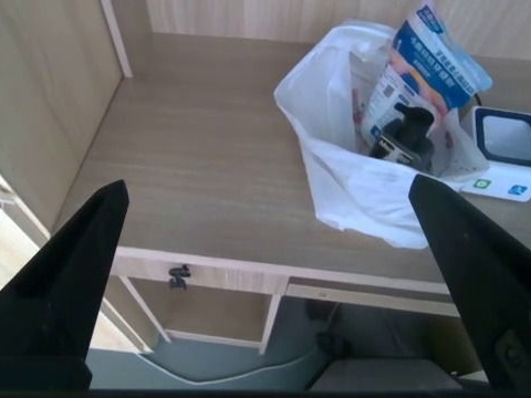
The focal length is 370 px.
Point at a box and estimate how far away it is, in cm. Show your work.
Position in the image: (505, 132)
Opposite edges: (505, 198), (506, 110)
Apparent size = √((506 − 505)² + (198 − 110)²) = 88 px
Physical size ≈ 11.8 cm
Depth = focal length × physical size ÷ apparent size = 370 × 11.8 ÷ 88 = 49.6 cm
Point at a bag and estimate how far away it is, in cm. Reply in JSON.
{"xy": [360, 184], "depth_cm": 41.7}
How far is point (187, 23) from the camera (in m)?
0.68
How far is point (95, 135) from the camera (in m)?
0.56
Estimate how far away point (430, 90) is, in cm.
44.3
